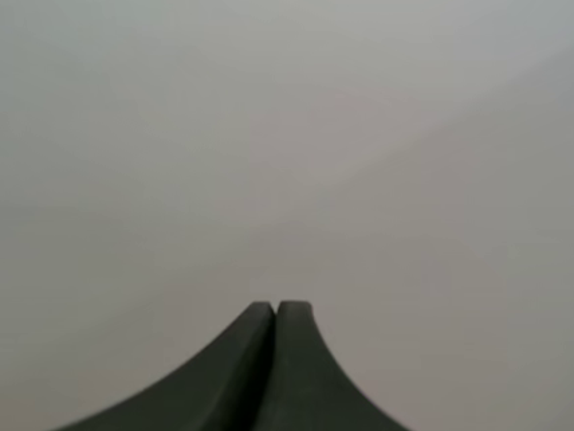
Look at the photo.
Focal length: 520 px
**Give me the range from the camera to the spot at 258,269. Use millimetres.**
364 millimetres

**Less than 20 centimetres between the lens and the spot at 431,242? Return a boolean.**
false

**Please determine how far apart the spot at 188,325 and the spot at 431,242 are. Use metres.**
0.179 metres

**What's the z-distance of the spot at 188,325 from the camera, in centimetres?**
37.5 centimetres

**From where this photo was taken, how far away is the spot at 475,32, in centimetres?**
32.5 centimetres

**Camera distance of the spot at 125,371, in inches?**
15.1 inches

